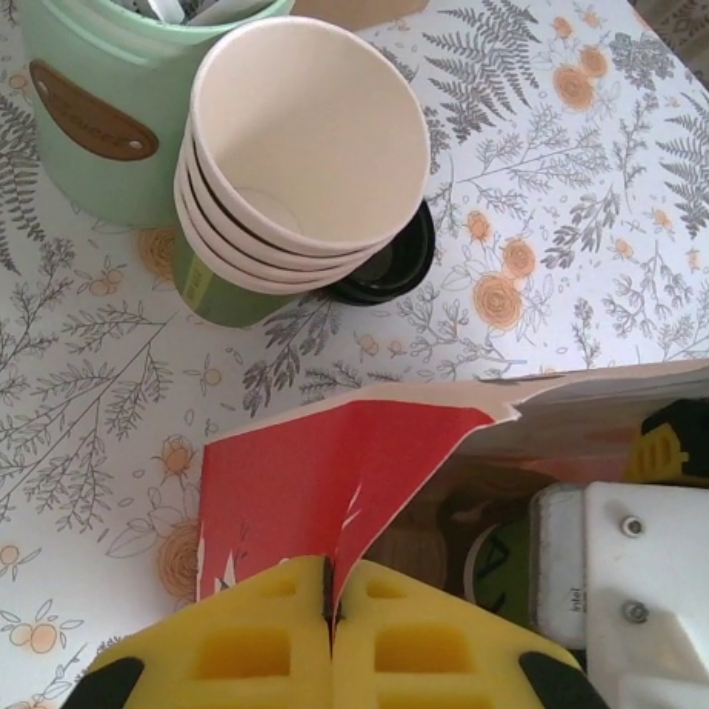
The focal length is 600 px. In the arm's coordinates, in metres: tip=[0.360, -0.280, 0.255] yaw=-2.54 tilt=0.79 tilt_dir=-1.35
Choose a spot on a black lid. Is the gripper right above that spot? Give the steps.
Black lid: at (394, 272)
Going straight down, the gripper lands at: (171, 552)
Offset right in the image ≈ 0.122 m
Offset up in the image ≈ 0.162 m
Image right, in the arm's axes = (cos(yaw), sin(yaw)) = (cos(-2.54), sin(-2.54)) = (-0.824, -0.566)
Image up, in the arm's axes = (-sin(yaw), cos(yaw)) = (0.566, -0.824)
Move = offset right * image right + offset up * image up = 0.122 * (-0.824, -0.566) + 0.162 * (0.566, -0.824) = (-0.009, -0.203) m
Goal = tip + move = (0.360, -0.280) + (-0.009, -0.203) = (0.351, -0.483) m
Distance to move = sqrt((-0.009)^2 + (-0.203)^2) = 0.203 m
Lined up (within 0.02 m)? 0.203 >= 0.02, so no
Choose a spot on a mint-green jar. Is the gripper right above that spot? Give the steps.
Mint-green jar: at (114, 69)
Going straight down, the gripper lands at: (171, 552)
Offset right in the image ≈ -0.043 m
Offset up in the image ≈ 0.173 m
Image right, in the arm's axes = (cos(yaw), sin(yaw)) = (cos(-2.54), sin(-2.54)) = (-0.824, -0.566)
Image up, in the arm's axes = (-sin(yaw), cos(yaw)) = (0.566, -0.824)
Move = offset right * image right + offset up * image up = -0.043 * (-0.824, -0.566) + 0.173 * (0.566, -0.824) = (0.133, -0.118) m
Goal = tip + move = (0.360, -0.280) + (0.133, -0.118) = (0.493, -0.398) m
Distance to move = sqrt(0.133^2 + (-0.118)^2) = 0.178 m
Lined up (within 0.02 m)? 0.178 >= 0.02, so no
